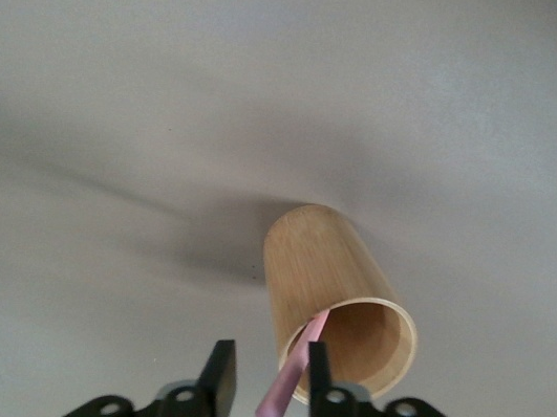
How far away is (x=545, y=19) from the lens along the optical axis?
0.284m

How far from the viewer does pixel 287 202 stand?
0.320m

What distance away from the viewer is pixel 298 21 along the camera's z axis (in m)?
0.268

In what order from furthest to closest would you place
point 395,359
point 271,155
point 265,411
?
point 271,155, point 395,359, point 265,411

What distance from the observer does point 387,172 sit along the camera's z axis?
0.318 meters

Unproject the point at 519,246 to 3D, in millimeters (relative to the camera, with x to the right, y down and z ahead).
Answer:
(224, 36, 363)

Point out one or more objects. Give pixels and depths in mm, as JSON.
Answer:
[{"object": "wooden cup", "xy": [335, 300], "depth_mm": 215}, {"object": "chopstick", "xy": [293, 378], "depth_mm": 150}]

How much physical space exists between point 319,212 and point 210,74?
0.126m

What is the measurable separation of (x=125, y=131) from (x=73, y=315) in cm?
16.4

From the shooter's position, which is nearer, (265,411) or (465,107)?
(265,411)

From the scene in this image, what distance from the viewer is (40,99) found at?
0.889ft

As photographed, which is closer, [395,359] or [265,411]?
[265,411]

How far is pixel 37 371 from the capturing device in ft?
1.170

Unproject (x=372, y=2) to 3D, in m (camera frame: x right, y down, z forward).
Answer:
(0.063, -0.137, 0.268)

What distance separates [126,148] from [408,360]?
232mm

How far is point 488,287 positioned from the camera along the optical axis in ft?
1.238

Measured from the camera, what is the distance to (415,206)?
33.4 cm

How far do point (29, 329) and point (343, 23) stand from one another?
0.340m
